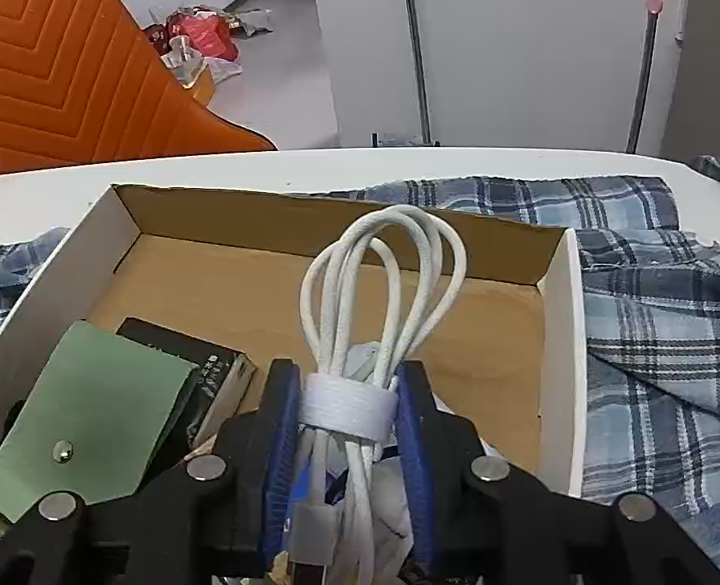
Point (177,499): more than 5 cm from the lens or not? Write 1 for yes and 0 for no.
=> 1
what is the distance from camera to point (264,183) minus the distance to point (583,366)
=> 16.0 cm
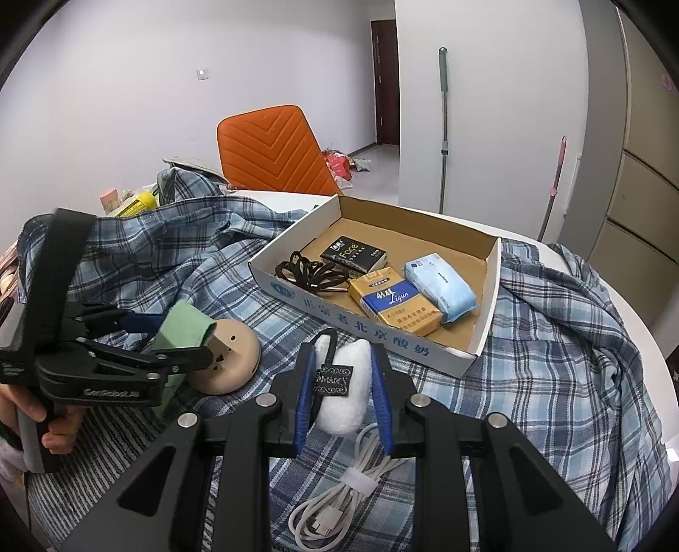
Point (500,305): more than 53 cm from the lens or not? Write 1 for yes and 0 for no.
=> 0
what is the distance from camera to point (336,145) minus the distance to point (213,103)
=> 152.9 cm
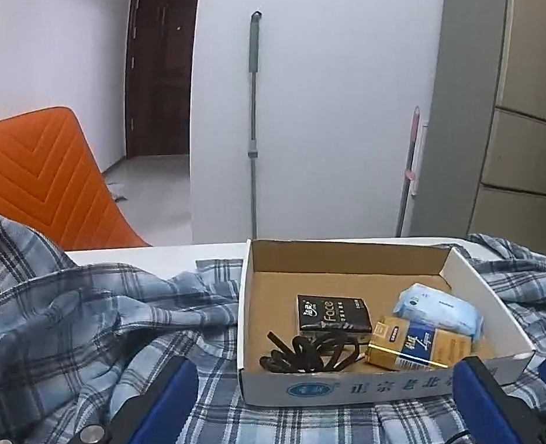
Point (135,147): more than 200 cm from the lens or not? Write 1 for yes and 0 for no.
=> 1
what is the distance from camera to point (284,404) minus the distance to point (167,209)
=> -240.8 cm
